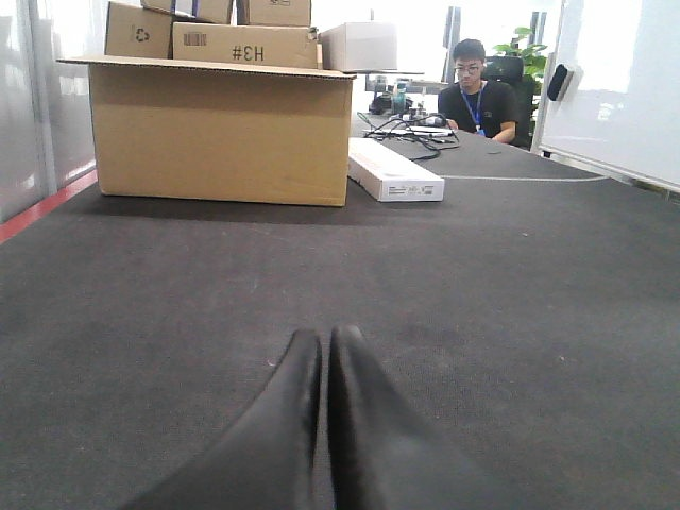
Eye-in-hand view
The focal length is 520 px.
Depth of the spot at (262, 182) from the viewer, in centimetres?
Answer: The spot at (262, 182) sits about 96.8 cm away.
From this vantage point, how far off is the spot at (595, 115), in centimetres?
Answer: Approximately 153.9 cm.
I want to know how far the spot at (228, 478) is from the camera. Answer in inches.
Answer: That's 2.5 in.
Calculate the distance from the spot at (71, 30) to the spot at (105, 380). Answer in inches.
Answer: Around 37.7 in, point to point.
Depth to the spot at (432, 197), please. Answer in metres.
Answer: About 1.077 m from the camera.
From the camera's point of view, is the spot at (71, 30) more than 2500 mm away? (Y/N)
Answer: N
